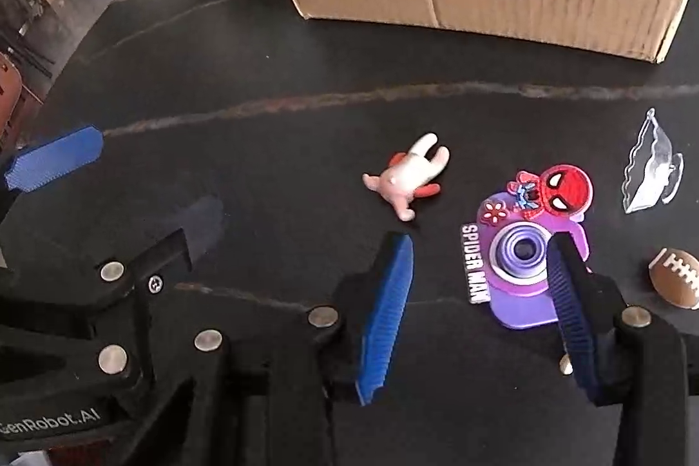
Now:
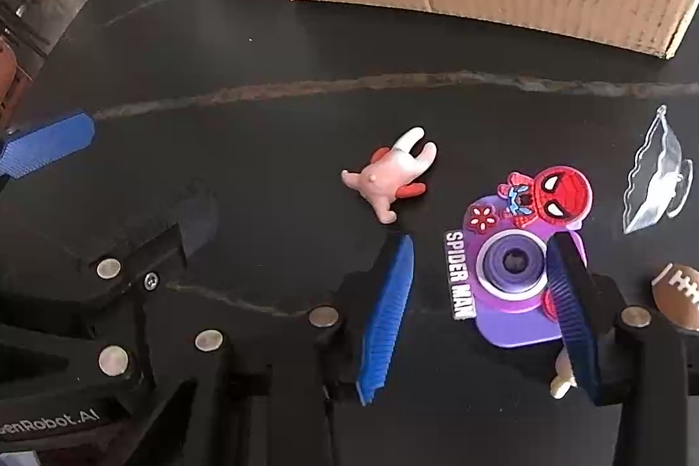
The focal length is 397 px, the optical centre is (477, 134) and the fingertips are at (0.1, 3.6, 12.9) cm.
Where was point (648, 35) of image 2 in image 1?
[639, 42]
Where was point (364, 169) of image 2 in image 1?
[383, 172]
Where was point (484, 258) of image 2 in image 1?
[497, 248]
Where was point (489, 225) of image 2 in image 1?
[500, 218]
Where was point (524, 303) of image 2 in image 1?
[534, 287]
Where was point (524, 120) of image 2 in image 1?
[527, 124]
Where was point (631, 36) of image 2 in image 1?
[623, 44]
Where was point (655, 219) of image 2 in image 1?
[651, 203]
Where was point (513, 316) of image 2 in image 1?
[524, 299]
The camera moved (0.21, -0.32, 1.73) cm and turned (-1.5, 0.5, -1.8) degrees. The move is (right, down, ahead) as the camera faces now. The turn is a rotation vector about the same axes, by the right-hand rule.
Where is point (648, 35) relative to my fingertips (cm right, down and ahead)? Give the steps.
Match in image 1: (639, 42)
Lens distortion: too large to triangulate
Depth by eye ≈ 17.6 cm
Right of the camera ≈ 8.3 cm
Down from the camera ≈ -4.8 cm
From the fingertips = (right, down, depth) - fingertips = (8.3, -4.8, 17.6) - (0.1, 3.6, 12.9) = (8.2, -8.4, 4.7) cm
Between the fingers? no
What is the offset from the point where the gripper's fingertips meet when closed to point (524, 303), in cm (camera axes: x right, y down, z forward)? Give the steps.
Match in image 1: (534, 287)
Lens distortion: too large to triangulate
Depth by eye ≈ 12.3 cm
Right of the camera ≈ 1.6 cm
Down from the camera ≈ 5.6 cm
From the fingertips = (right, down, depth) - fingertips = (1.6, 5.6, 12.3) - (0.1, 3.6, 12.9) = (1.5, 2.0, -0.6) cm
Between the fingers? maybe
